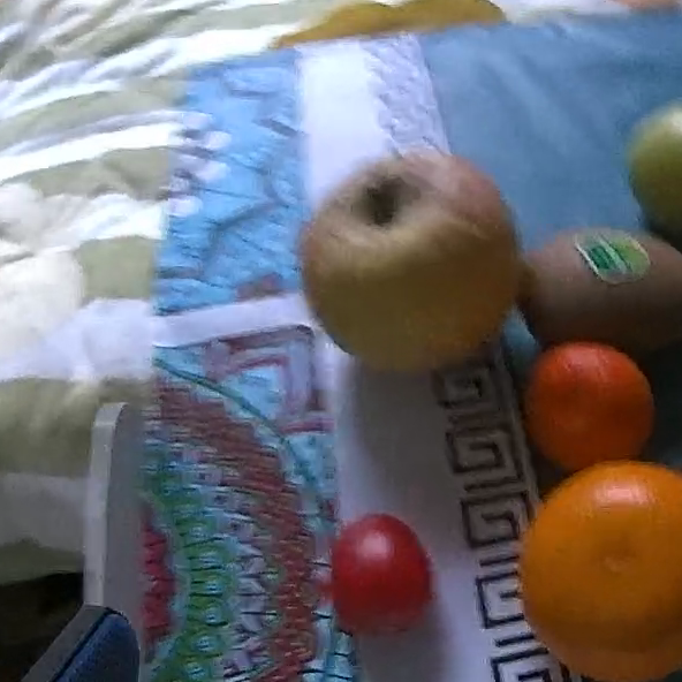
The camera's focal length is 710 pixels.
### Which word should not go in the gap of 'in real life, the brownish apple is ___ than the small red tomato near <377, 562>', smaller or bigger?
1. smaller
2. bigger
1.

### To pan the camera from the small red tomato near <377, 562> toward the kiwi, which way should it not turn, left or right?
1. right
2. left
2.

### If the image were mirrored left-to-right, which side would the small red tomato near <377, 562> be on relative to the kiwi, left or right?
1. left
2. right
2.

### If someone wrote a plus sign in front of their answer for the length of the small red tomato near <377, 562> minus the length of the brownish apple, did they err?
1. yes
2. no
1.

### In a top-to-bottom list of what's in the photo, would the small red tomato near <377, 562> be placed ahead of the kiwi?
1. no
2. yes
1.

